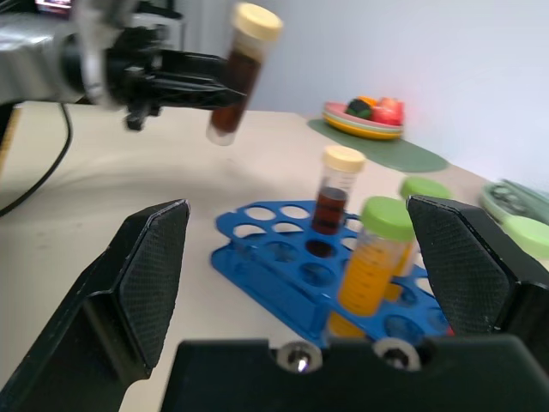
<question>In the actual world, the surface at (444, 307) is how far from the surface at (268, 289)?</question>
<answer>Looks like 7.3 inches.</answer>
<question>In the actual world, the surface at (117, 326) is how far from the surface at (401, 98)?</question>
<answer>Looks like 34.6 inches.</answer>
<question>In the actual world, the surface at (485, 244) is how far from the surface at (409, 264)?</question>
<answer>Looks like 8.0 inches.</answer>
